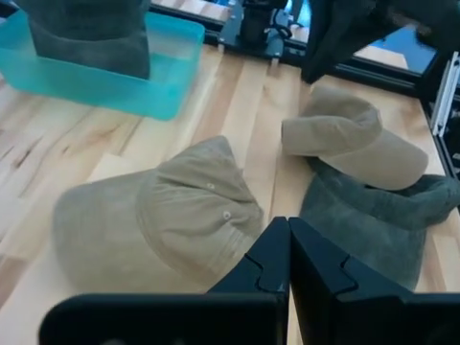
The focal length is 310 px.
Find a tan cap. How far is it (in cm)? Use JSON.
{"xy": [356, 144], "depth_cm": 40.0}
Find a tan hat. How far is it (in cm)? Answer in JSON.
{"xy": [161, 216], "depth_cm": 29.2}
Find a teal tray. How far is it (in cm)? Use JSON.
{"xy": [98, 71], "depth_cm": 39.1}
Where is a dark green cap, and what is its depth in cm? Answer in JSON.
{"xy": [375, 225], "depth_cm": 35.1}
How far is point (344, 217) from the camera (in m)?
0.358
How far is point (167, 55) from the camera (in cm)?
55.2
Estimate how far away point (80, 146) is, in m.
0.391
